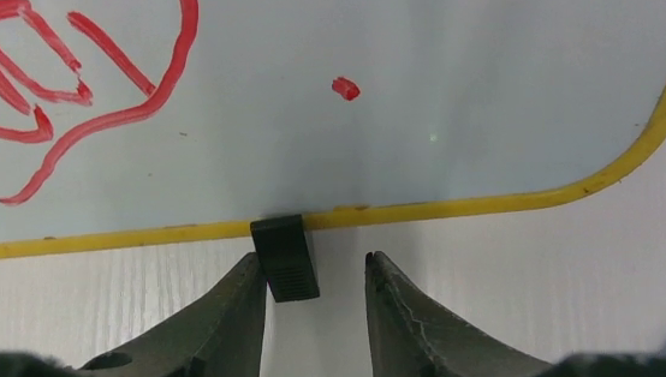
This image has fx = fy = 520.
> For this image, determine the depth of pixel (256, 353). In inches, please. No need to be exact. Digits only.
5
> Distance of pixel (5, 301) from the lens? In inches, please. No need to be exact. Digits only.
6
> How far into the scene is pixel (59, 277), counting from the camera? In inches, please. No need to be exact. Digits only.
6
